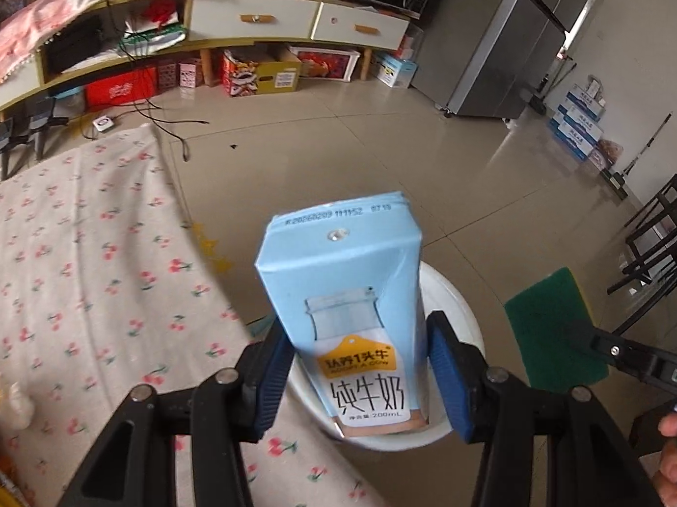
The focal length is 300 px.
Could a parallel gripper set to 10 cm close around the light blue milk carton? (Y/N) Y
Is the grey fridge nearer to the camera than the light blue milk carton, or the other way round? The light blue milk carton
